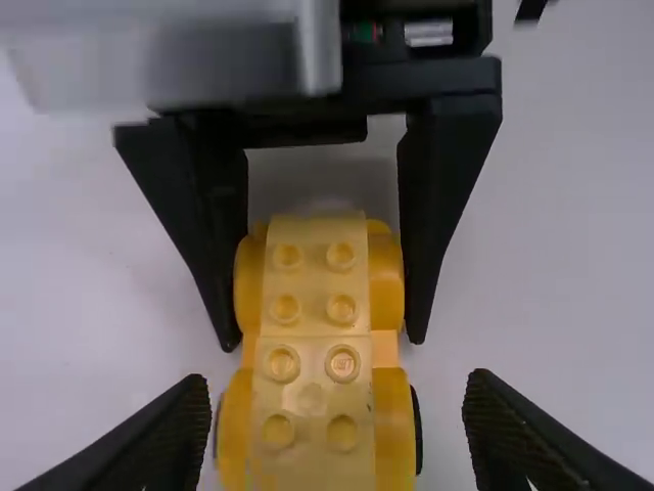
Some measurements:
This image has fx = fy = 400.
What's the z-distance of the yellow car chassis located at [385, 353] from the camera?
approx. 4.8 inches
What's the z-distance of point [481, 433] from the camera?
approx. 3.3 inches
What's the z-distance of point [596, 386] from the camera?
approx. 5.6 inches
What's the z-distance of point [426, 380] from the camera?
approx. 5.7 inches
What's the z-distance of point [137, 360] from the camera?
approx. 5.8 inches
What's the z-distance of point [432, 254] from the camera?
approx. 4.7 inches
